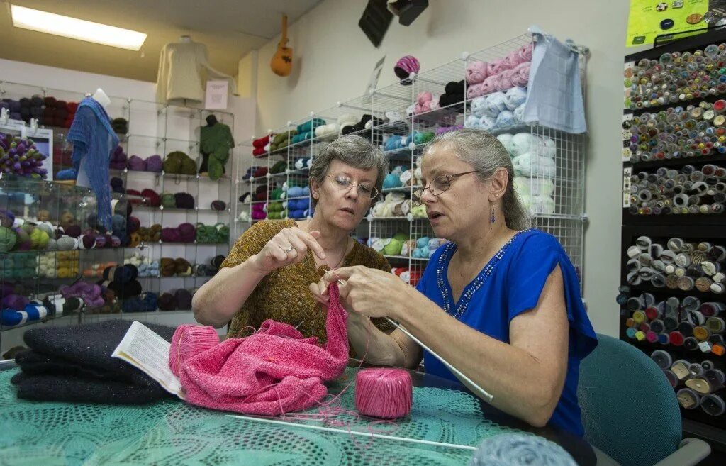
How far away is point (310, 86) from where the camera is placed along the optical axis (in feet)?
19.6

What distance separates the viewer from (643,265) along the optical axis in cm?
226

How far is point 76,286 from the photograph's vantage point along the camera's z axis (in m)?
4.10

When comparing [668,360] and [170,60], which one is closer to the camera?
[668,360]

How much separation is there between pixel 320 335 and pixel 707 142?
5.62ft

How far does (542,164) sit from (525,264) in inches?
60.7

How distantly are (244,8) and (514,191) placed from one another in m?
5.49

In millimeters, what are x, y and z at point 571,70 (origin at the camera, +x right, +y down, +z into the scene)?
(1124, -877, 2742)

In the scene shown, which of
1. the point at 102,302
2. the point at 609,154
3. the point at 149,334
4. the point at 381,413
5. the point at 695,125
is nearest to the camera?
the point at 381,413

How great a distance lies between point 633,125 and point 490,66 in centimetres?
92

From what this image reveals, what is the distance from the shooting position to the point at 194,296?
1751 mm

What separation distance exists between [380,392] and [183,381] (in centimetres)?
41

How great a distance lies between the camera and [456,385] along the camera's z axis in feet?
4.13

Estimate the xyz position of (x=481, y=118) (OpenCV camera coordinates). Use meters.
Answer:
(0.68, -0.66, 2.92)

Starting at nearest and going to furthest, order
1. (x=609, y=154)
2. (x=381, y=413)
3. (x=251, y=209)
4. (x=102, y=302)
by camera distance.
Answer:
(x=381, y=413) → (x=609, y=154) → (x=102, y=302) → (x=251, y=209)

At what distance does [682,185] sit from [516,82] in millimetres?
996

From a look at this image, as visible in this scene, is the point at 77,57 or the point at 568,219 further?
the point at 77,57

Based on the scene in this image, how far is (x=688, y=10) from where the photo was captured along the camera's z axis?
2.12m

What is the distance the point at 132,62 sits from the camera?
795 centimetres

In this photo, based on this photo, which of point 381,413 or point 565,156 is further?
point 565,156

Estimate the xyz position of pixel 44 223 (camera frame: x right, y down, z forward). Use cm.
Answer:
(-214, -7, 340)

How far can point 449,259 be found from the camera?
166 centimetres

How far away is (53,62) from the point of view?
8.02 m
